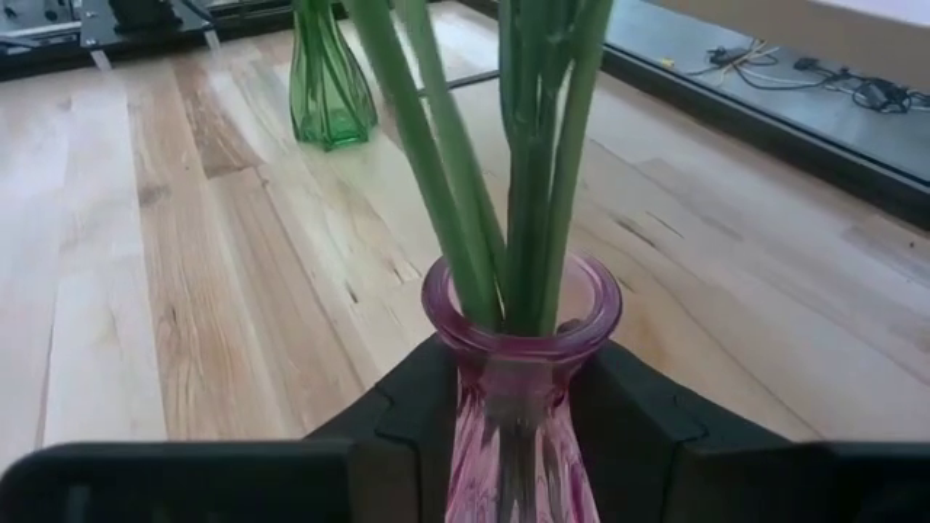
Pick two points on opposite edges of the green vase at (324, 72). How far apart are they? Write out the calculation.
True size ≈ 4.9 cm
Endpoints: (292, 80), (358, 64)
Size in pixels = √((358 − 292)² + (80 − 64)²) = 68 px
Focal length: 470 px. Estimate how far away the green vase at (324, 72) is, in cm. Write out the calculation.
Distance = focal length × true size / size in pixels = 470 × 4.9 / 68 = 33.9 cm
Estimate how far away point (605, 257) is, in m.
0.265
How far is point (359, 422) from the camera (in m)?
0.063
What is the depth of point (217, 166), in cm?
34.1
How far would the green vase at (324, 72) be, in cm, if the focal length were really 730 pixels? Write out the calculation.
Distance = focal length × true size / size in pixels = 730 × 4.9 / 68 = 52.6 cm
